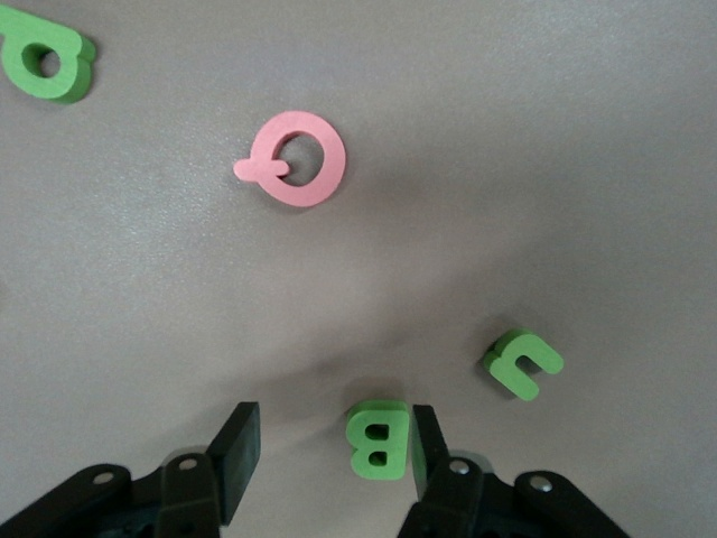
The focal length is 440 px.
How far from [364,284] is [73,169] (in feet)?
0.37

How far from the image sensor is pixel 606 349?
0.587ft

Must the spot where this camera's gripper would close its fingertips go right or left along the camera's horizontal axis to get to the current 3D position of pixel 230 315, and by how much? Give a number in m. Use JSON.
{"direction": "left", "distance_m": 0.041}

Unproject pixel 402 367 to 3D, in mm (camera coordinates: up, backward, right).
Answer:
(-38, -175, 16)

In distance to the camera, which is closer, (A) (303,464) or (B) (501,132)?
(B) (501,132)

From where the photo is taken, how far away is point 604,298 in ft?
0.57

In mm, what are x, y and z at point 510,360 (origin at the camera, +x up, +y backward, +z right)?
(-34, -169, 58)

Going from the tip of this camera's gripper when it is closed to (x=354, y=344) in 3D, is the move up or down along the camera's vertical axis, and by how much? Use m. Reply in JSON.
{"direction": "up", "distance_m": 0.034}

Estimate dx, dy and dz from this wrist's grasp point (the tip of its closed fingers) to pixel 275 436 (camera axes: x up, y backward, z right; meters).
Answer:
(-0.005, -0.014, -0.025)

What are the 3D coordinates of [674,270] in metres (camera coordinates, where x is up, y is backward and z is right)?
(0.001, -0.174, 0.127)

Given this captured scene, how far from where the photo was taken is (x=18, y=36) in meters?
0.14

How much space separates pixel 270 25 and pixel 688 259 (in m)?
0.18

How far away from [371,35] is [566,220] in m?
0.10

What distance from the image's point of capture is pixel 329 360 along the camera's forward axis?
0.17 metres

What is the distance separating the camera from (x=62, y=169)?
0.507 ft

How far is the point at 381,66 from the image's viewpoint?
154mm

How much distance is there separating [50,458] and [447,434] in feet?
0.53

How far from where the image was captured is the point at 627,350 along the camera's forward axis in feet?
0.59

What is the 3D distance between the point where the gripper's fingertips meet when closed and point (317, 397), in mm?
18

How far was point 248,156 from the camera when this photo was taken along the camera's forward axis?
0.16m

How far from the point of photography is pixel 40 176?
0.507ft

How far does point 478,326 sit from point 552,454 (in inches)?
2.69

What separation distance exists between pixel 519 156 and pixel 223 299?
0.12 m

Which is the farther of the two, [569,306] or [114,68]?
[569,306]

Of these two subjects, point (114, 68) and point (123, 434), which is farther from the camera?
point (123, 434)
